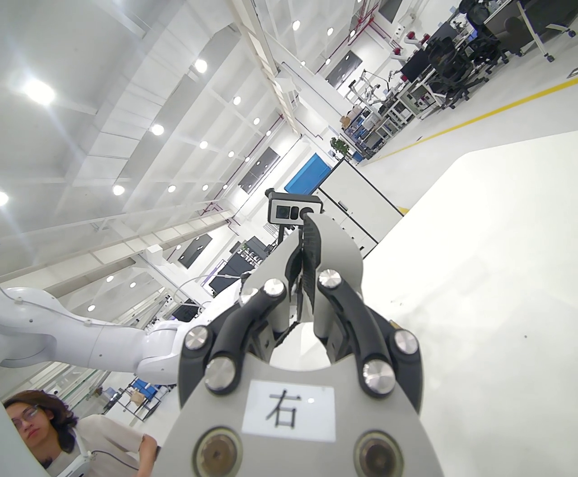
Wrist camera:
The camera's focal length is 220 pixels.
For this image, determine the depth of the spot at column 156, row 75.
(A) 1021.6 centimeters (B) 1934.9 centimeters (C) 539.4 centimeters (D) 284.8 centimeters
D
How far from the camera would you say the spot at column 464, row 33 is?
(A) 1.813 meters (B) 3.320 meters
B
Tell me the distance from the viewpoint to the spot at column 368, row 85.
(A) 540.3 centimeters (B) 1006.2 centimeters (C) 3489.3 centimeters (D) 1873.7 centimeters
A
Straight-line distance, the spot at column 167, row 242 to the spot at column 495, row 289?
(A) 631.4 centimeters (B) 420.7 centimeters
A
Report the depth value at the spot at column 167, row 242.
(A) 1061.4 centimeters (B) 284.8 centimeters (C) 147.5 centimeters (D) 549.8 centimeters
D
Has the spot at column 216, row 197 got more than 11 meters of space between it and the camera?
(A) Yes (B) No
B
